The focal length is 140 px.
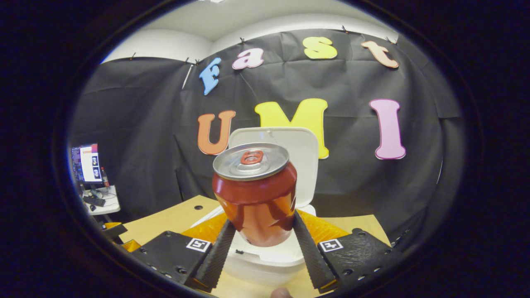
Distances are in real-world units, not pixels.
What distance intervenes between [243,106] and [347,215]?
88.4 cm

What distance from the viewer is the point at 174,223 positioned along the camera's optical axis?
18.60 inches

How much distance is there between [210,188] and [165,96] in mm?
968

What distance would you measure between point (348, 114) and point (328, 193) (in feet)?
1.374

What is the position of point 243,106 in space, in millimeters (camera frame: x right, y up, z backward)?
(-135, 300, -695)

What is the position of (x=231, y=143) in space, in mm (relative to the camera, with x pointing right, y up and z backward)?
(-81, 27, -296)

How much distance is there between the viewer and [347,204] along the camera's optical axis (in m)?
0.513

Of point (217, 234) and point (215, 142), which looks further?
point (215, 142)

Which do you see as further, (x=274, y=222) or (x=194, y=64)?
(x=194, y=64)

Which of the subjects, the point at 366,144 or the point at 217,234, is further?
the point at 366,144

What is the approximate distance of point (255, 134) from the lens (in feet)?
0.907

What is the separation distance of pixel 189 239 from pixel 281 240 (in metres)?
0.093

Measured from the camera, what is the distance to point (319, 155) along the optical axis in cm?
55.2

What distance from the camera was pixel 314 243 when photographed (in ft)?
0.229

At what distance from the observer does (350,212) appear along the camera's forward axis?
519 mm

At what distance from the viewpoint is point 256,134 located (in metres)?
0.276

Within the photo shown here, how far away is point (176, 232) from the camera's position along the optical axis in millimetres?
405

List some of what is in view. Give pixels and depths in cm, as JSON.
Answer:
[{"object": "pop can", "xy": [254, 192], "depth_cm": 7.7}]
